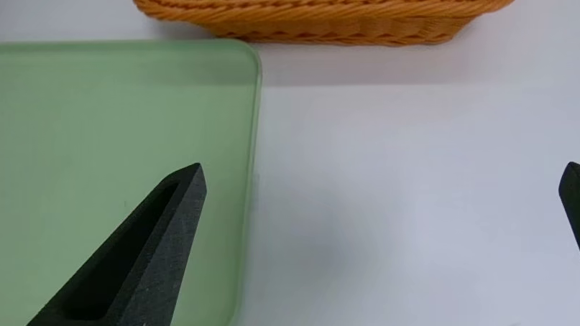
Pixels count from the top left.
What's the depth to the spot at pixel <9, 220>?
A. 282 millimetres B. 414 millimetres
B

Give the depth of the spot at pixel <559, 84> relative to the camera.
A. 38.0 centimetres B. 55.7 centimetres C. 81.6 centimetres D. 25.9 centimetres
A

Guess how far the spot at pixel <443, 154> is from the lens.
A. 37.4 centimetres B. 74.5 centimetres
A

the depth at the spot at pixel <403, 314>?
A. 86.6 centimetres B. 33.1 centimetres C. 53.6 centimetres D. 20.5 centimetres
B

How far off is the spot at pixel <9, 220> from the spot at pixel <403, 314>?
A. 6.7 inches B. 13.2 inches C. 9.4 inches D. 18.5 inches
B

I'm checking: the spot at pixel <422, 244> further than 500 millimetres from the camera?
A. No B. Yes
A

